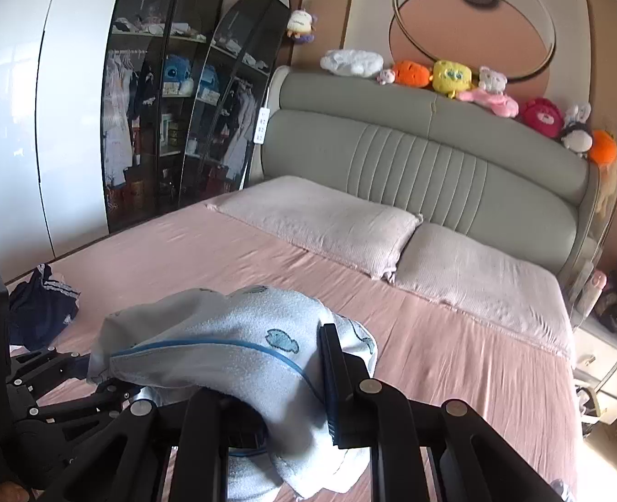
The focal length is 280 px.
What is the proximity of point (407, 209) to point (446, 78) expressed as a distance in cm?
57.0

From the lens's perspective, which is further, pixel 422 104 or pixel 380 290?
pixel 422 104

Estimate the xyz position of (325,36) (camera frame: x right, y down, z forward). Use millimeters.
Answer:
(92, -1058, 1106)

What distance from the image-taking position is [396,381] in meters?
0.475

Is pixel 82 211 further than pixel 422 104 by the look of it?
Yes

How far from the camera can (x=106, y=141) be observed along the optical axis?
112.8cm

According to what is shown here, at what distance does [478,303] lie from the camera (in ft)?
2.211

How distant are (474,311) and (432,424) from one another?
0.745m

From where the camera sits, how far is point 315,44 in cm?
114.6

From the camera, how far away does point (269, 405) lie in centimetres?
7.3

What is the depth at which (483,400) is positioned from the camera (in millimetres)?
431

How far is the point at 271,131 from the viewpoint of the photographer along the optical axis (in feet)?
3.970

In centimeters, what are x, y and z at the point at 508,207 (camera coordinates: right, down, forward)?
(73.1, -16.3, 84.5)

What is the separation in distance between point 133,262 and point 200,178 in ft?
4.353

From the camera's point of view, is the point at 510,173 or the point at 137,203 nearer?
the point at 510,173

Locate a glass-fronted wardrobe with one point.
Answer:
(156,114)

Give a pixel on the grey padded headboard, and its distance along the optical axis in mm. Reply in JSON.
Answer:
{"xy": [430, 156], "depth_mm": 951}

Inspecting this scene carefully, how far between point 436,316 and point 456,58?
3.452ft

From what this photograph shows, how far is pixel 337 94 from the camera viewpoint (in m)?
1.068
